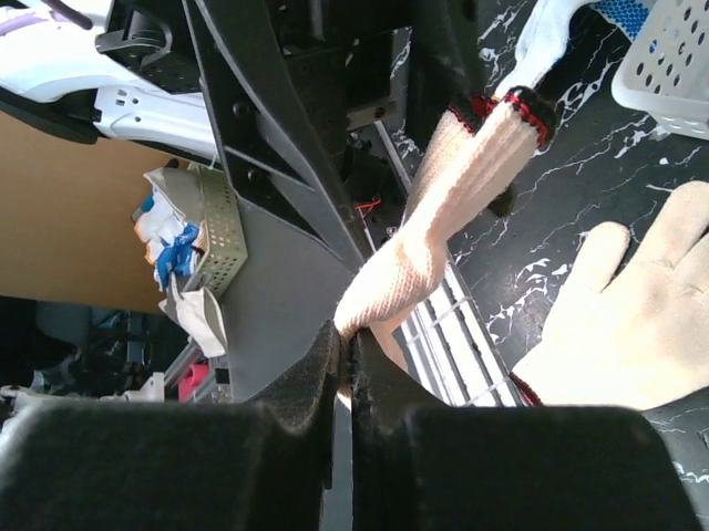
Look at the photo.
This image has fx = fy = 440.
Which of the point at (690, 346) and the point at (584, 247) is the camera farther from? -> the point at (584, 247)
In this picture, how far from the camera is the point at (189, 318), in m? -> 0.795 m
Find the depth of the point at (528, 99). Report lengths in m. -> 0.113 m
